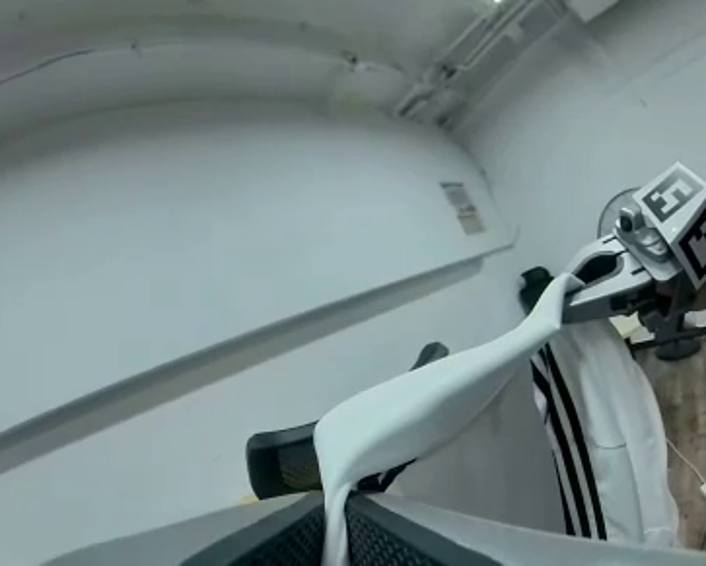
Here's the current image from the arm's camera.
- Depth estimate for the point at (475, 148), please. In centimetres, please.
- ~313.9 centimetres.
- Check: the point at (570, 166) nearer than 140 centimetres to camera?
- Nope.
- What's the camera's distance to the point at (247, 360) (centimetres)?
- ~140.1 centimetres.
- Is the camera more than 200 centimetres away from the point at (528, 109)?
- Yep.
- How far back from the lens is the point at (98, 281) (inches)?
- ~42.2 inches.
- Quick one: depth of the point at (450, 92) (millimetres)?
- ~2761 millimetres.
